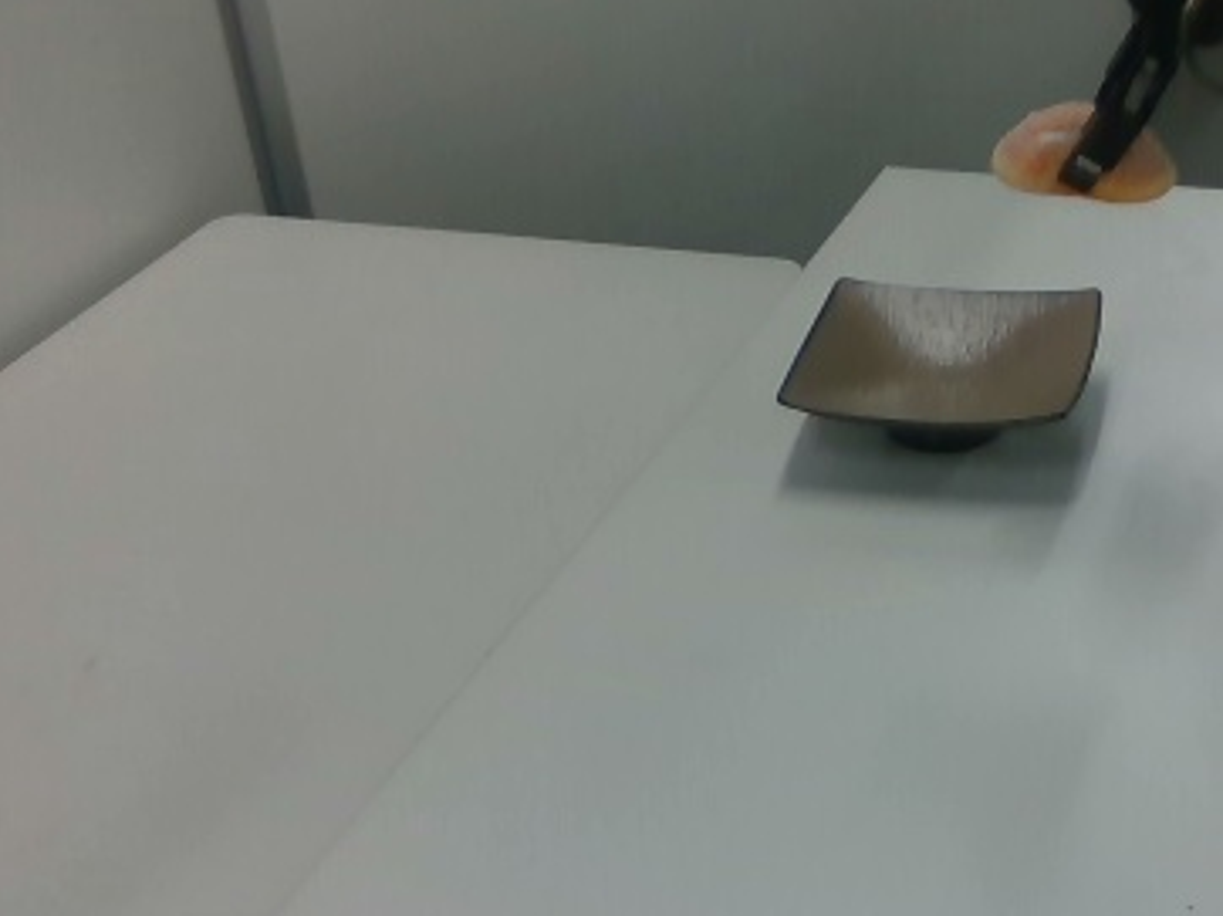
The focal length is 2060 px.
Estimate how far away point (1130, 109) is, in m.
1.230
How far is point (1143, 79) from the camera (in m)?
1.235
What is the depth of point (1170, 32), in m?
1.218
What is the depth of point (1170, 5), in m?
1.209
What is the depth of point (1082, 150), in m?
1.310
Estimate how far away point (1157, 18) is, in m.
1.217
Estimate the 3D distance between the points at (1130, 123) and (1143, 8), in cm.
6.5
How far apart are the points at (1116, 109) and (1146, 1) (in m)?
0.063
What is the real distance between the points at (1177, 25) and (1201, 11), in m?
0.016
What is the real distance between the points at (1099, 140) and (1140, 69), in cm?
5.2
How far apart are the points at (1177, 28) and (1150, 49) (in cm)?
2.0
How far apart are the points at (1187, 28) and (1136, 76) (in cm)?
4.1
